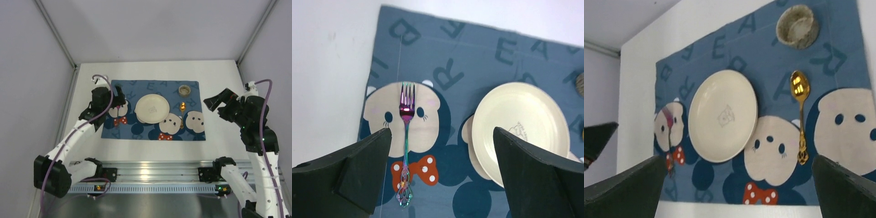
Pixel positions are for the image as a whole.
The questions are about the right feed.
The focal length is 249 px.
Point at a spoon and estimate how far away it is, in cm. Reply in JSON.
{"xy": [799, 86], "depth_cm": 44.0}
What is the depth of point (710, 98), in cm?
59.6
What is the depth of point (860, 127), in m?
0.38
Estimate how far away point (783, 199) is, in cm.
44.4
